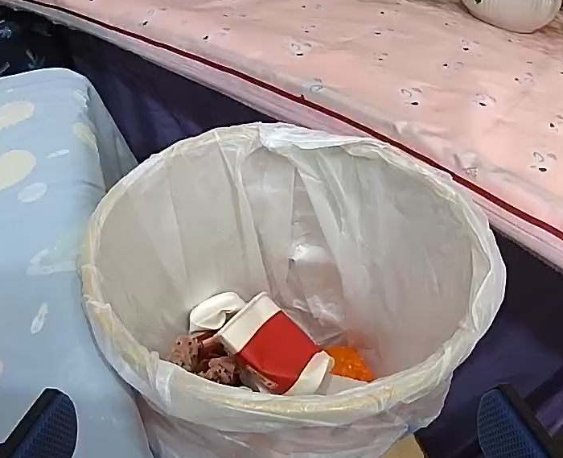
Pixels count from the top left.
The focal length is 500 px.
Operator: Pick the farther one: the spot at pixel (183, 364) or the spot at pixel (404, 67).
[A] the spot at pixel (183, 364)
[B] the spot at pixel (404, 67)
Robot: [B] the spot at pixel (404, 67)
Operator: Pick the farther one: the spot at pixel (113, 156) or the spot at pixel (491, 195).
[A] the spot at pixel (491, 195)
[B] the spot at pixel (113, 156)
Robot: [B] the spot at pixel (113, 156)
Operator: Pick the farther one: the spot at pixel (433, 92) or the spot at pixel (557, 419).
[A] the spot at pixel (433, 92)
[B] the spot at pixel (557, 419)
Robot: [B] the spot at pixel (557, 419)
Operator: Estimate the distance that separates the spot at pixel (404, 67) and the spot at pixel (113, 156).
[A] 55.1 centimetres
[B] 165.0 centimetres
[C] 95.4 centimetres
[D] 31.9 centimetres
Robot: [D] 31.9 centimetres
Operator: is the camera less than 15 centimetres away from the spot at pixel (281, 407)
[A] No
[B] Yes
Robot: [A] No
